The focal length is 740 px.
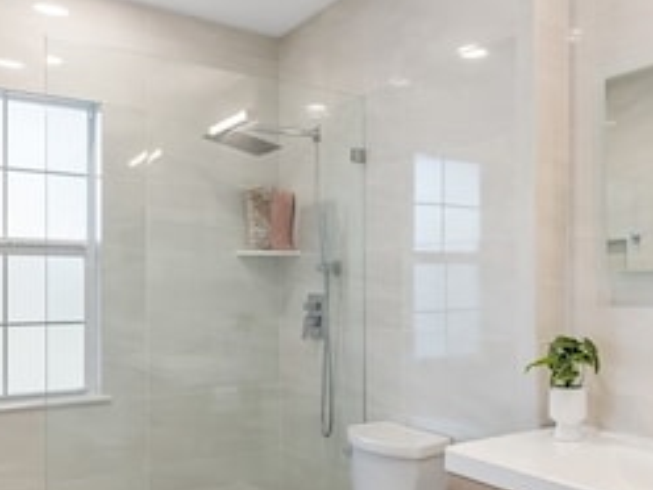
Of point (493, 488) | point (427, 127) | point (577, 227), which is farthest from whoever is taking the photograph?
point (427, 127)

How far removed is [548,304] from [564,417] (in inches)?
14.0

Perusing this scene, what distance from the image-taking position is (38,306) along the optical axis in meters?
2.87

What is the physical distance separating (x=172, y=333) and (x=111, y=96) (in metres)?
0.82

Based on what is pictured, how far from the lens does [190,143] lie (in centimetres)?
277

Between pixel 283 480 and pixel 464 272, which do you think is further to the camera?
pixel 283 480

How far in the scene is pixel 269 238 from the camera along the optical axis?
293 centimetres

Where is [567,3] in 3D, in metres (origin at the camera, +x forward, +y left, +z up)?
(2.20, -0.74, 0.74)

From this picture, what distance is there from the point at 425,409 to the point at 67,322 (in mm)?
1249

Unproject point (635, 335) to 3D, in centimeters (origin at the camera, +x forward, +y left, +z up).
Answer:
(192, -86, -25)

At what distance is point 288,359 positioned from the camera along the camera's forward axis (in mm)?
2915

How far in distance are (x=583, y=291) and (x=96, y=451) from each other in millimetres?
1702

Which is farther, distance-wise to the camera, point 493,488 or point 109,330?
point 109,330

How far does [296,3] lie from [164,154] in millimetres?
1055

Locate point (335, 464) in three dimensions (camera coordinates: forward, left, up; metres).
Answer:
(2.84, -0.05, -0.85)

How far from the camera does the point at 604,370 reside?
6.62 feet

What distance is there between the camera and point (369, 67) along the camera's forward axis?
3.04 m

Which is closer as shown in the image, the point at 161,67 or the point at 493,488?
the point at 493,488

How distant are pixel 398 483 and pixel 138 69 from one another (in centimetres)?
162

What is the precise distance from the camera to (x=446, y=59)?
8.40 feet

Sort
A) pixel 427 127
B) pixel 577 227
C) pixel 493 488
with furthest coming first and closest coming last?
1. pixel 427 127
2. pixel 577 227
3. pixel 493 488

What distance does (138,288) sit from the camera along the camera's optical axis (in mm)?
2695

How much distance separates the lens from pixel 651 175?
1.90 metres
